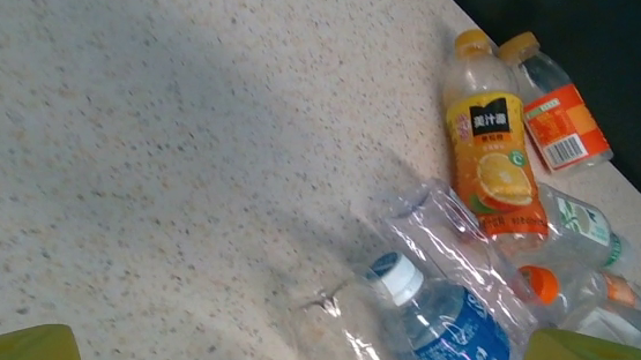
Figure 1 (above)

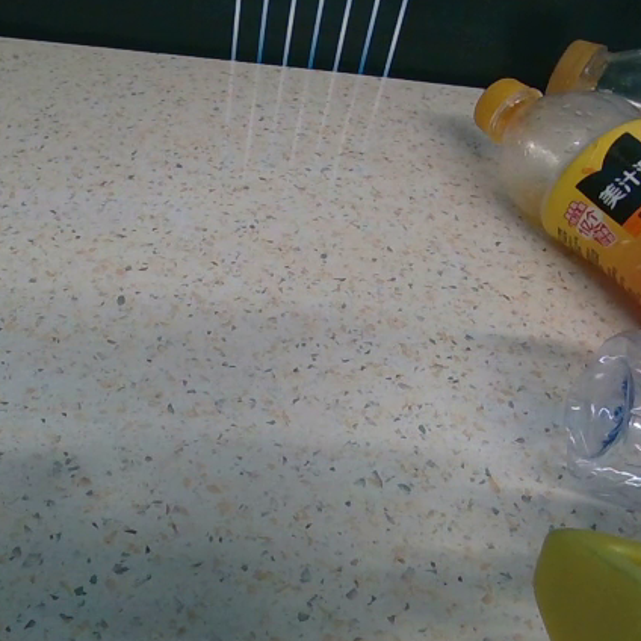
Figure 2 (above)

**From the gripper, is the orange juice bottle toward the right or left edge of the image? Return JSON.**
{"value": "right"}

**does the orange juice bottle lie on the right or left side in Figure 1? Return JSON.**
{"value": "right"}

